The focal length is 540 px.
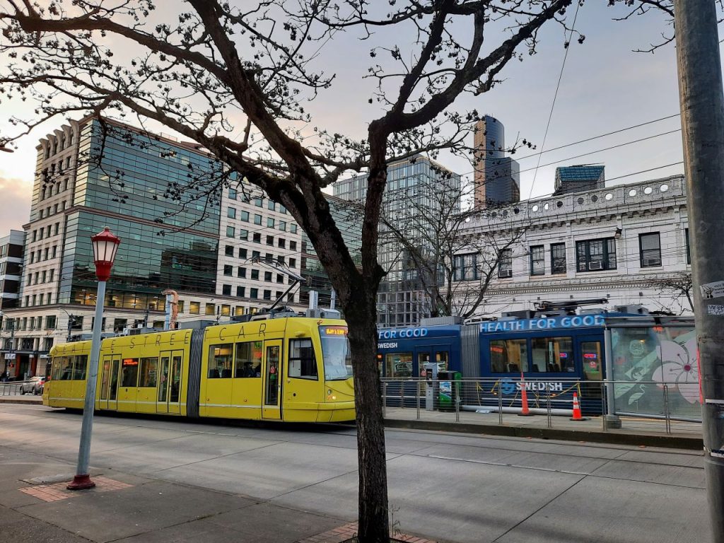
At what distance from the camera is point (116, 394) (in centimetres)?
2212

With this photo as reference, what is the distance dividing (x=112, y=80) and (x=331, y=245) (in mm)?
5263

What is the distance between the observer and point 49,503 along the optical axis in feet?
24.2

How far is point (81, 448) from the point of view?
8.55 meters

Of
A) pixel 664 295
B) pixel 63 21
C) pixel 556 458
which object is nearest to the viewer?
pixel 63 21

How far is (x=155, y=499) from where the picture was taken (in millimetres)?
7707

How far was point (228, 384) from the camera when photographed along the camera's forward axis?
16984 millimetres

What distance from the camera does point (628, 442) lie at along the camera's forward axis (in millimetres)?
12234

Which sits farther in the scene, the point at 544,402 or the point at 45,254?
the point at 45,254

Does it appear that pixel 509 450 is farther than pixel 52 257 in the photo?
No

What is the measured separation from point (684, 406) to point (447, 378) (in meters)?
7.92

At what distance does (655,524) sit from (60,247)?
234 ft

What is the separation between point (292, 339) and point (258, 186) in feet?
29.9

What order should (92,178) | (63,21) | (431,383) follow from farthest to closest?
(92,178), (431,383), (63,21)

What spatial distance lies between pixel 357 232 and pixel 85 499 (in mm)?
31455

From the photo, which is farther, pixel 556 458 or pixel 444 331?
pixel 444 331

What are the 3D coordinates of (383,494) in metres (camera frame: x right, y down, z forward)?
(0.22, 2.23, 5.38)

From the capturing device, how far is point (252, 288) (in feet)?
260

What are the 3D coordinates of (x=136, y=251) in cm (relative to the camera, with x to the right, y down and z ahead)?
(-2742, -245, 6525)

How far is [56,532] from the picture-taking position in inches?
239

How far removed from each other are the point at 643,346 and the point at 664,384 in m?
2.11

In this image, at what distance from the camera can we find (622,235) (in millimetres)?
31672

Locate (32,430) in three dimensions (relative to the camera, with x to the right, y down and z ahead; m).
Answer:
(-10.96, 5.29, 17.91)
